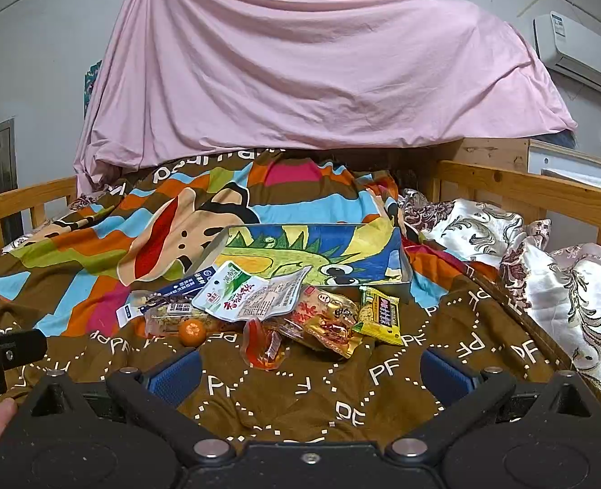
[request] In this picture, how far from the camera is the red packet near [265, 346] in centimetres? Answer in a sentence.
[reply] It's roughly 36 centimeters from the lens.
[request] Can you tell how far the yellow bar near [381, 317] is from the camera in centimetres? Tell me briefly.
[reply] Approximately 37 centimeters.
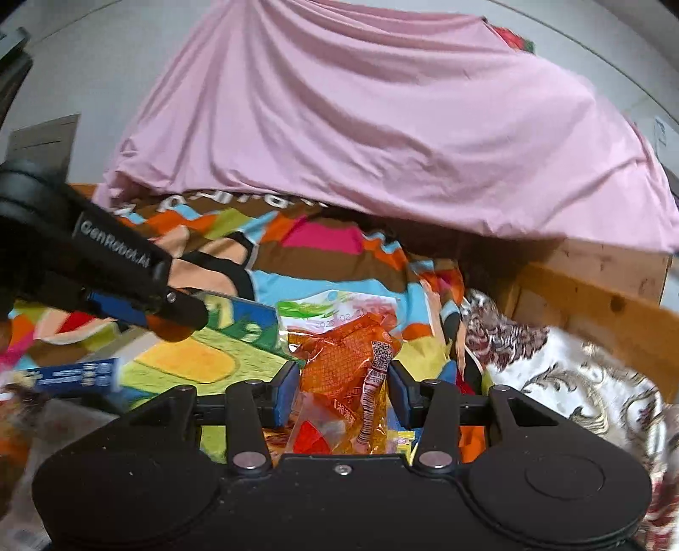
[request] In this picture, how far from the camera is the box near [191, 360] in centimetres? Answer in a sentence.
[reply] It's roughly 33 centimeters from the lens.
[request] Can you tell how far the spot at [322, 177] is from the camera in centimetres? Tell me briefly.
[reply] Approximately 63 centimeters.
